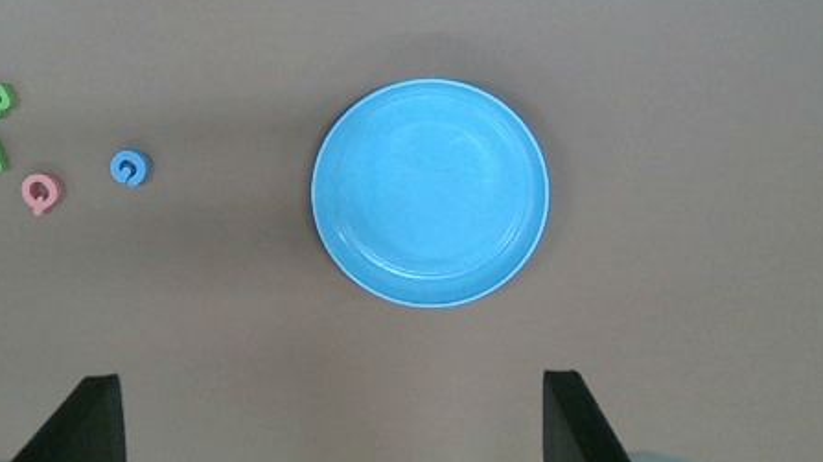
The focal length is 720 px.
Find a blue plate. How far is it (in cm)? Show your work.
Position in the image: (431, 173)
Opposite edges: (312, 193), (547, 193)
Apparent size = 547 − 312 = 235 px
Physical size ≈ 19.7 cm
Distance = focal length × physical size ÷ apparent size = 720 × 19.7 ÷ 235 = 60.4 cm
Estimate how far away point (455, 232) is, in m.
0.620
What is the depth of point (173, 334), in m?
0.659
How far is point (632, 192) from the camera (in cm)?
60.9
